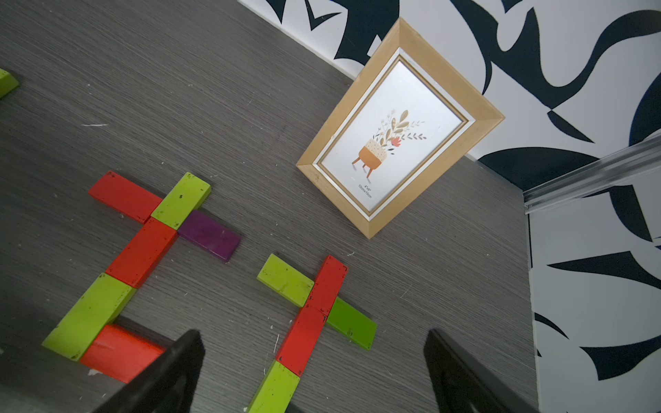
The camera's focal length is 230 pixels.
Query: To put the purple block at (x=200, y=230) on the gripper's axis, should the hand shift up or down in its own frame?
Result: down
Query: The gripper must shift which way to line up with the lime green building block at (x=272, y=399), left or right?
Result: left
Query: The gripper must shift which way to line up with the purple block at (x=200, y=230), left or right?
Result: left
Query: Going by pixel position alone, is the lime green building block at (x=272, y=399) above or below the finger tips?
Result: below
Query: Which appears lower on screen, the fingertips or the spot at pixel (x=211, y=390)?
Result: the spot at pixel (x=211, y=390)
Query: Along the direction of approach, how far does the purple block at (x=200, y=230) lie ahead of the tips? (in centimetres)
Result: 14.9 cm
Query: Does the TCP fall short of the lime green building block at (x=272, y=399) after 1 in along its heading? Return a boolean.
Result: true
